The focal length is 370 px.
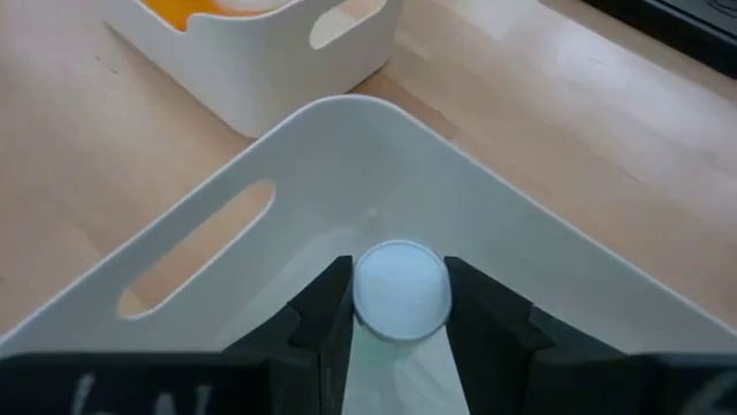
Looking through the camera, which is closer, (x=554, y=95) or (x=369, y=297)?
(x=369, y=297)

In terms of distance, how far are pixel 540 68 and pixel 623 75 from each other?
6.4cm

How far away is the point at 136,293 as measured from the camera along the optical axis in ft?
0.54

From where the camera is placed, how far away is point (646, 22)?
1.015ft

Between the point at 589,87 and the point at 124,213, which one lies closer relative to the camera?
the point at 124,213

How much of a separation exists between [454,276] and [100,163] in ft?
0.65

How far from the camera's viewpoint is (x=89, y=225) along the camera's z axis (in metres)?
0.18

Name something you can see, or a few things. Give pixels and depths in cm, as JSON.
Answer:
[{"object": "white cap", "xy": [400, 287], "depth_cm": 9.9}]

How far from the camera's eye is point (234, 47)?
0.15m

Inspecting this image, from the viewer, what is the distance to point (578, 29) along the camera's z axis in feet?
0.97

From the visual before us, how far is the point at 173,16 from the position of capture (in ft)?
0.62

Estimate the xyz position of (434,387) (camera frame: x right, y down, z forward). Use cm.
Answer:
(2.7, 7.4, 15.2)

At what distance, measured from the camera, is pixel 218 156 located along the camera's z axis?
0.672 ft

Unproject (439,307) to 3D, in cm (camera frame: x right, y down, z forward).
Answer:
(1.8, 2.6, 9.7)

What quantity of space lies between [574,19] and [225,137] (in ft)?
0.95

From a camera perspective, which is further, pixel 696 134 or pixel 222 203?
pixel 696 134

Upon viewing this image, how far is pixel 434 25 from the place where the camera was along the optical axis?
28.2 centimetres

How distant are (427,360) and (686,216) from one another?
0.18m
